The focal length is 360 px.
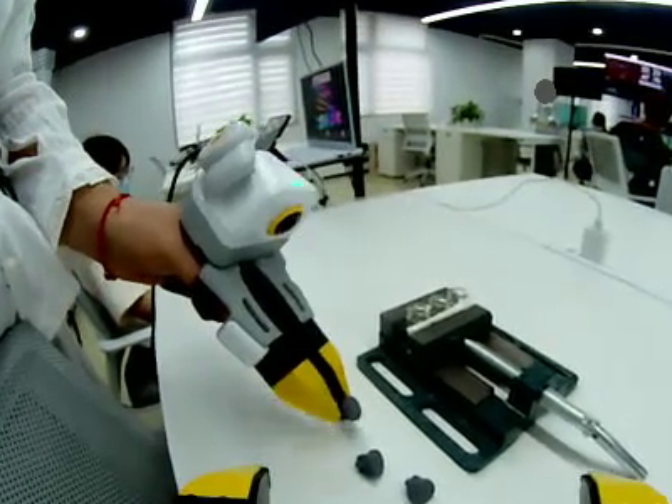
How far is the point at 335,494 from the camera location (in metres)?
0.191

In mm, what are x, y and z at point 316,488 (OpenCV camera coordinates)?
(-20, 151, 197)

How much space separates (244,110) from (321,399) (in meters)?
4.627

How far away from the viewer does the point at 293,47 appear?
425.6 cm

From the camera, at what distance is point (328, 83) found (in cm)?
93.1

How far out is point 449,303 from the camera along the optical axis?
0.295 metres

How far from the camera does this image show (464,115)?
393.4cm

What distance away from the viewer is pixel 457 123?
13.355 feet

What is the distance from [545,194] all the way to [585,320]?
2.133ft

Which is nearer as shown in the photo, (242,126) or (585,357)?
(242,126)

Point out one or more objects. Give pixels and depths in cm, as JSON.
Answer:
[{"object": "vise", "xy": [466, 372], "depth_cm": 24.7}]

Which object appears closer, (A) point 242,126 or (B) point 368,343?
(A) point 242,126

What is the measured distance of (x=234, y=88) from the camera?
161.58 inches

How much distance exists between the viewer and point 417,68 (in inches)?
187.52

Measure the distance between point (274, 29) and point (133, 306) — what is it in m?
0.931

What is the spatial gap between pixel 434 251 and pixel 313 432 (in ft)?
1.179

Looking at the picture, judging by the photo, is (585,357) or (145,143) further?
(145,143)

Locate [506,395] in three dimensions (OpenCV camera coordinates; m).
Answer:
(0.124, 0.106, 0.227)
